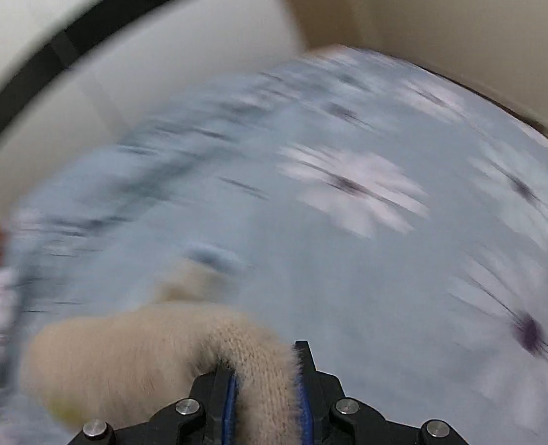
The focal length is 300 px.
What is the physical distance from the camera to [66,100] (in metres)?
1.25

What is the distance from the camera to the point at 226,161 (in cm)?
70.3

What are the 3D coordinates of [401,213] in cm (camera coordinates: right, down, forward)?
(18.3, -1.8, 40.9)

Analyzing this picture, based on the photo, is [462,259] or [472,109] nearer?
[462,259]

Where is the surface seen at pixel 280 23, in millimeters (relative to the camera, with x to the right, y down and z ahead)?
(45, -1063, 1351)

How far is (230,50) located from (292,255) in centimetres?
138.0

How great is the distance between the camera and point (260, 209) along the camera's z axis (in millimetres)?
513

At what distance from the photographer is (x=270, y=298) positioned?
0.38 m

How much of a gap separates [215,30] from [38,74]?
0.97 m

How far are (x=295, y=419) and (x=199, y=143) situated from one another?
30.52 inches

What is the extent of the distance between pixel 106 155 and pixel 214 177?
42.5 cm

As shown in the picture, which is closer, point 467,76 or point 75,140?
point 75,140

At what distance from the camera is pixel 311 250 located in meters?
0.40

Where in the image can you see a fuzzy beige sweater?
[146,353]

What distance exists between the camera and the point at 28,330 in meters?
0.50

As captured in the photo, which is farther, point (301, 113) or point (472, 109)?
point (301, 113)

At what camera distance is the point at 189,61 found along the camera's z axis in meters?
1.36

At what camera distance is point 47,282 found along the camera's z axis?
1.939ft
